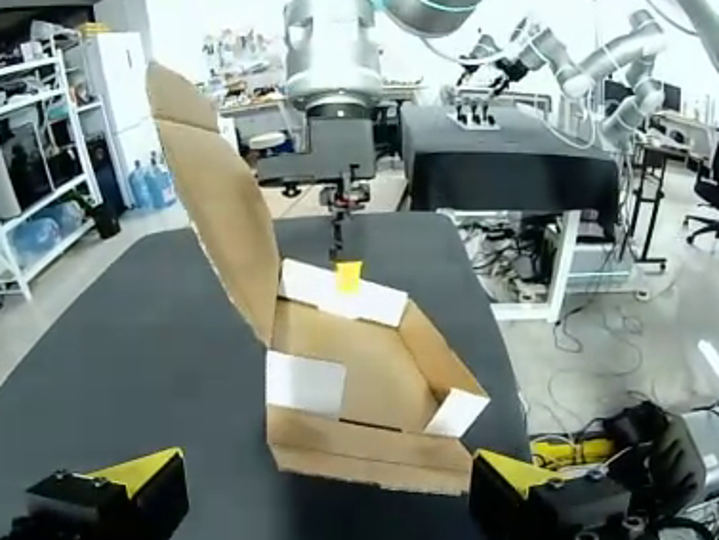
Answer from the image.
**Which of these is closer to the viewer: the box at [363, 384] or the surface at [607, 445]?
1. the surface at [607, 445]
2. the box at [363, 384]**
2.

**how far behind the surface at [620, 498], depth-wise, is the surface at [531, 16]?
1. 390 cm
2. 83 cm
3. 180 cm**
3.

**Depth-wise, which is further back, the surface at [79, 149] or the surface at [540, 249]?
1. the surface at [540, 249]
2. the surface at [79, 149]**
2.

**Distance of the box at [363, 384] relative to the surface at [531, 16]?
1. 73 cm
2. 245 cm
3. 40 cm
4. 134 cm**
2.

